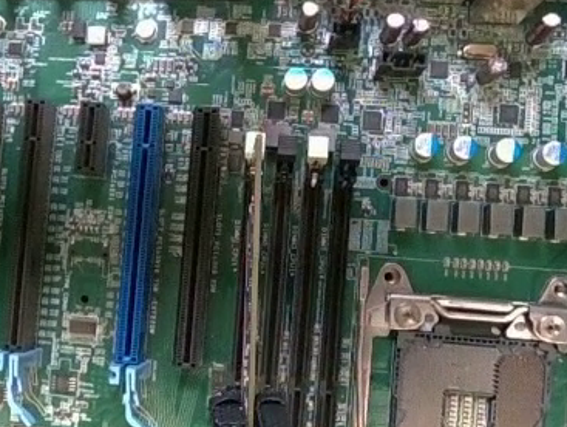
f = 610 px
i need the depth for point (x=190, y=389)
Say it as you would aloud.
twenty-one centimetres
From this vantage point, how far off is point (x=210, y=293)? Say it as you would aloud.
twenty-one centimetres
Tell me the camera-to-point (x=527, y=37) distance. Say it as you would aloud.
twenty-two centimetres
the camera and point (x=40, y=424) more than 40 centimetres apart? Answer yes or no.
no
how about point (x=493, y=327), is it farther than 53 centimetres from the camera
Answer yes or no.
no
